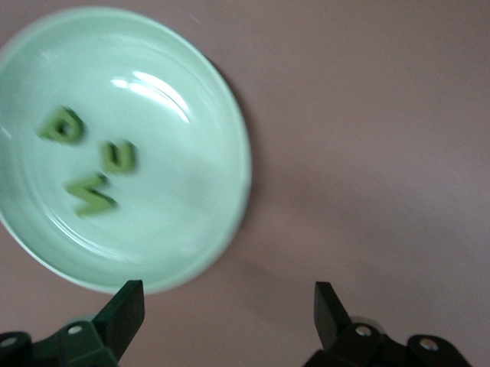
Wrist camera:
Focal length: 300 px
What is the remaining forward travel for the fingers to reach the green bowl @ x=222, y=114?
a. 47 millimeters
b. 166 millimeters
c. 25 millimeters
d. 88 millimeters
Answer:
a. 47 millimeters
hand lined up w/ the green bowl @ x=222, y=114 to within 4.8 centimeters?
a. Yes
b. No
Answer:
b. No
